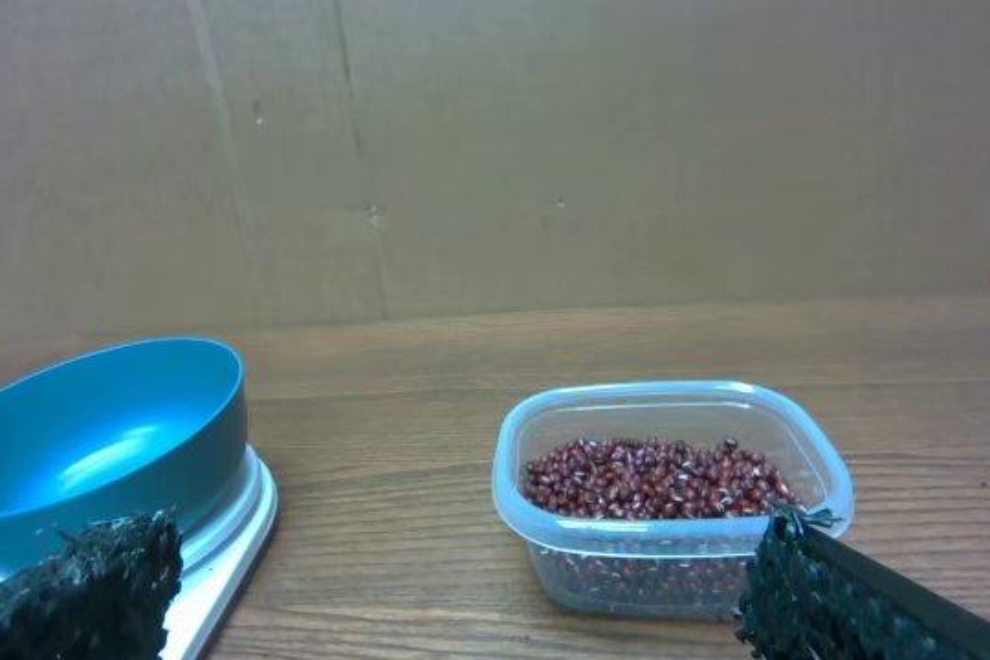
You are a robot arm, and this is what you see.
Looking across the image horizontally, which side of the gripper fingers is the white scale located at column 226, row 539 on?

left

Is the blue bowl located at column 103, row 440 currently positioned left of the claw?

yes

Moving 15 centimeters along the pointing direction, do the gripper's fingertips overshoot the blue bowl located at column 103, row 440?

no

